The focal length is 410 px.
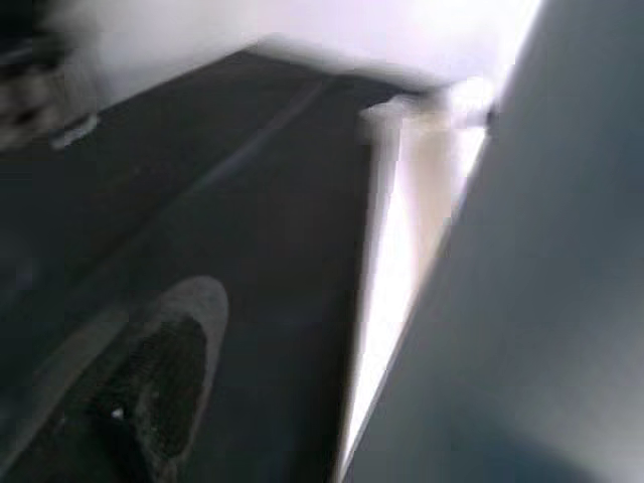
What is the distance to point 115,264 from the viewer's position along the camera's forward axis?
28.6cm

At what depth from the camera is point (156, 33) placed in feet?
2.832

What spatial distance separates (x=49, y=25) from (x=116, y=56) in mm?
154

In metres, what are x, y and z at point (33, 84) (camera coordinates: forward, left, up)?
(0.846, 0.599, 0.318)

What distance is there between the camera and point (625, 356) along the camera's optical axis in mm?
74

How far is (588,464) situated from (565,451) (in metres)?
0.012

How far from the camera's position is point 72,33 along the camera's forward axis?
852 mm

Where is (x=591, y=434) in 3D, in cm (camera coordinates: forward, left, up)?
(7.6, -5.0, -3.7)

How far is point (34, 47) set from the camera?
33.84 inches

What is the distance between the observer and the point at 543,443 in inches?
3.44

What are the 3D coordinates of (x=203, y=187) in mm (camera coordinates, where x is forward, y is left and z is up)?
(380, 110, 46)

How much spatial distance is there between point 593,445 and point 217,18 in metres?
0.946

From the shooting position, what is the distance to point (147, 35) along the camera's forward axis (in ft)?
2.822

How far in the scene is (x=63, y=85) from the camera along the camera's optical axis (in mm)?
861

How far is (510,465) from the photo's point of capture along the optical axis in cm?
9.1
